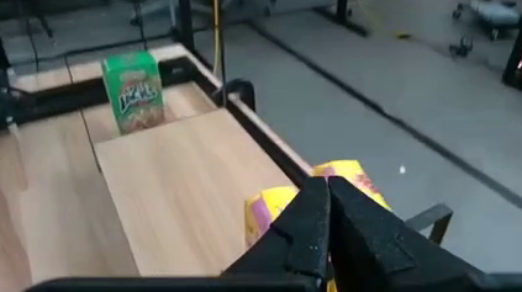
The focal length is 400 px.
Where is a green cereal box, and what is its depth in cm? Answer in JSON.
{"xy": [132, 80], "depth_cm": 59.7}
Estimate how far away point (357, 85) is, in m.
2.735
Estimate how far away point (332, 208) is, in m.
0.087
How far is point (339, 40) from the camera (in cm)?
340.3
